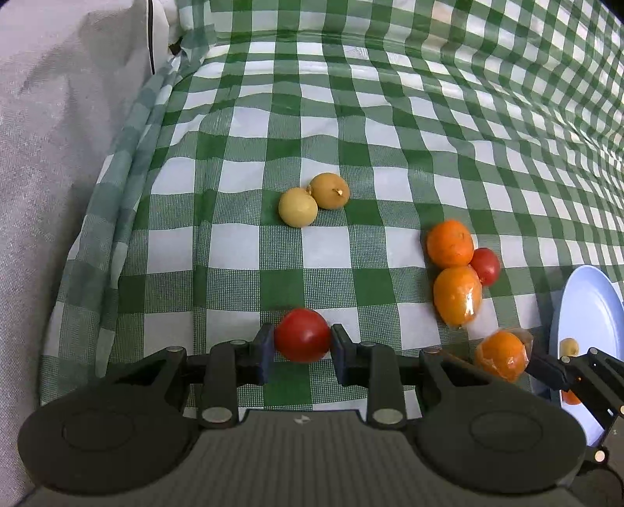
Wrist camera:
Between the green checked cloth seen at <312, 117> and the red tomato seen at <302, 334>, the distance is 19.4 centimeters.
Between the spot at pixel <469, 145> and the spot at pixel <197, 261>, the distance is 28.5 centimeters.
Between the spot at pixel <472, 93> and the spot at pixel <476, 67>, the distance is 10.0 centimeters.
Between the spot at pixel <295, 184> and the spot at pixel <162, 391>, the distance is 17.3 centimeters.
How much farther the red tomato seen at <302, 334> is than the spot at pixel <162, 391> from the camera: 7.5 centimeters.
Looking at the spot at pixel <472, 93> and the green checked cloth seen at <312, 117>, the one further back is the spot at pixel <472, 93>.
